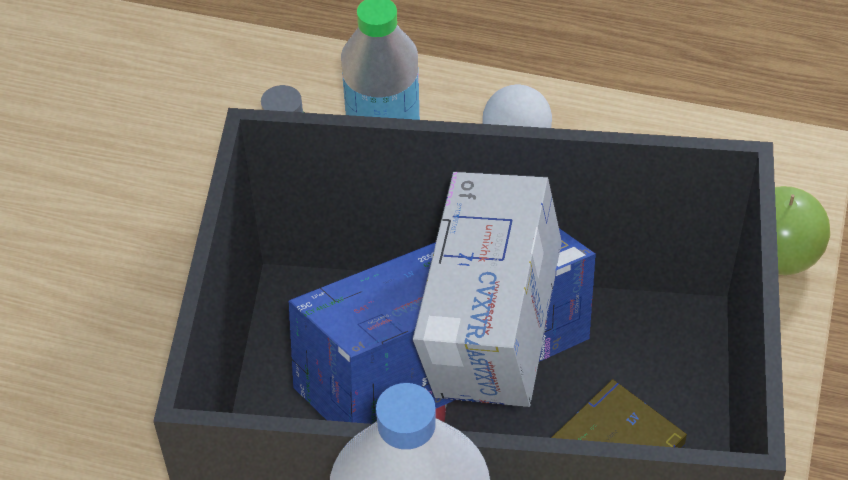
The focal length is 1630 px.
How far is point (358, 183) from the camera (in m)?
1.186
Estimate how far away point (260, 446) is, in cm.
100.2
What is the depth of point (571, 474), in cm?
99.0
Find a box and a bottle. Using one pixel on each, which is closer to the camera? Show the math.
Box: at (489, 289), depth: about 100.8 cm
Bottle: at (380, 66), depth: about 124.2 cm
Depths: 100.8 < 124.2
Answer: box
